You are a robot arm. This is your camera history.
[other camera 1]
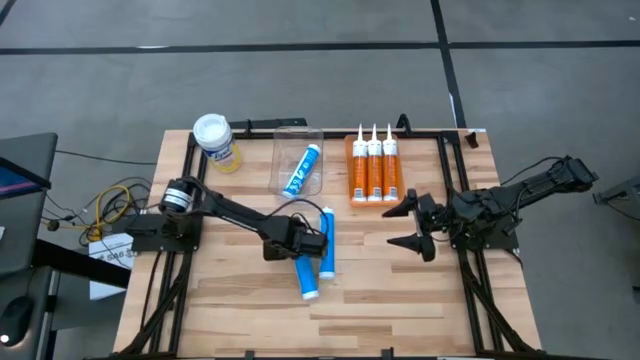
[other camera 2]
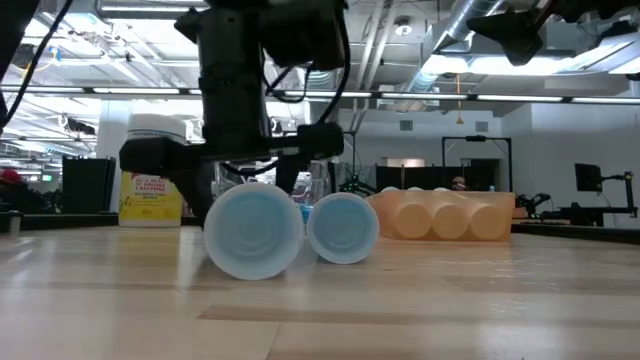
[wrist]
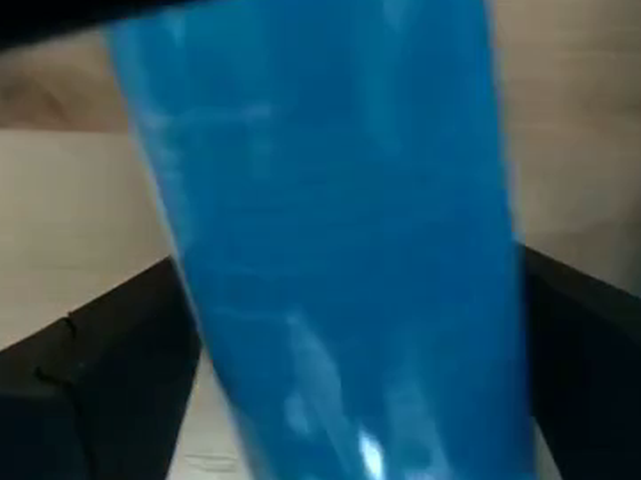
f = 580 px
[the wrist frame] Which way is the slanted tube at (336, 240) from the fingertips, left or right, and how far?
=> Best guess: 0.6 cm to the left.
